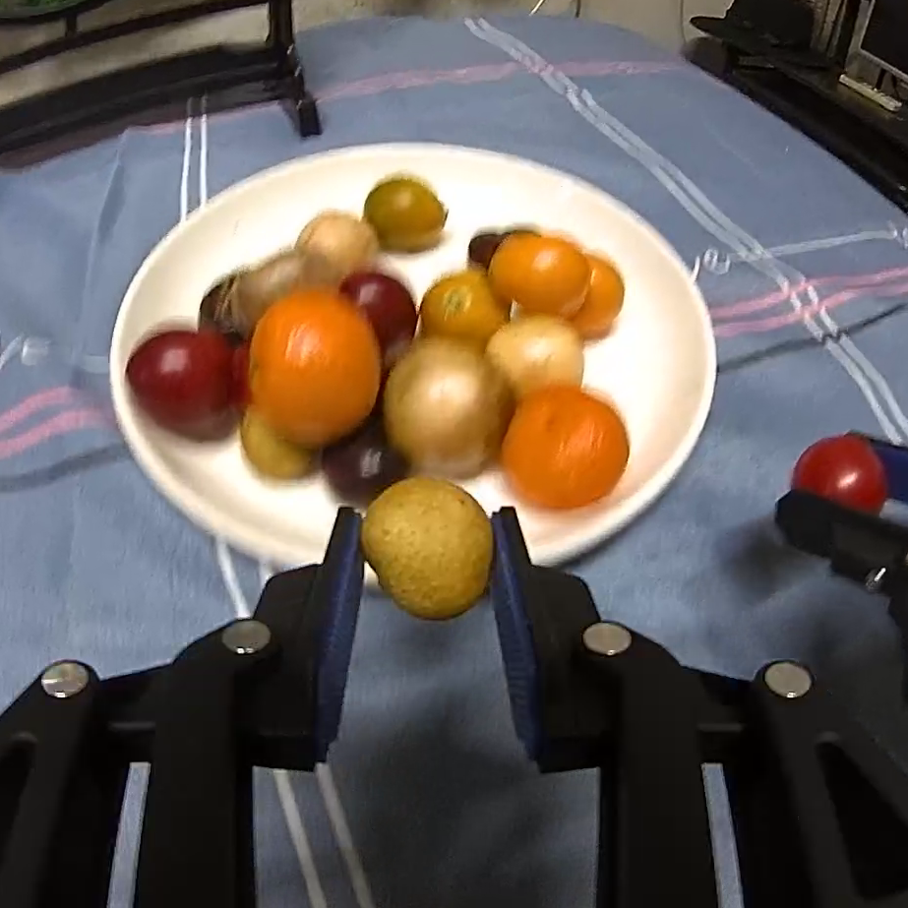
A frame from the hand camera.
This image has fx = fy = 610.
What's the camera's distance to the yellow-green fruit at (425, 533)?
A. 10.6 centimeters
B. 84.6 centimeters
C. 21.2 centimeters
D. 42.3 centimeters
A. 10.6 centimeters
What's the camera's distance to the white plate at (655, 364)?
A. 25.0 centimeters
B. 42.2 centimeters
A. 25.0 centimeters
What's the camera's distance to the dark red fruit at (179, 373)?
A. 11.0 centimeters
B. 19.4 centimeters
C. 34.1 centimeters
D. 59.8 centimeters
B. 19.4 centimeters
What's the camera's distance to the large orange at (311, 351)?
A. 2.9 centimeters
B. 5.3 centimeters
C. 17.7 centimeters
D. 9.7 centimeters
C. 17.7 centimeters
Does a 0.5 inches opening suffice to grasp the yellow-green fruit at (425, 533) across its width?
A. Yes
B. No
B. No
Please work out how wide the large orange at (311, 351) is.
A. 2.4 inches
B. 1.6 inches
B. 1.6 inches
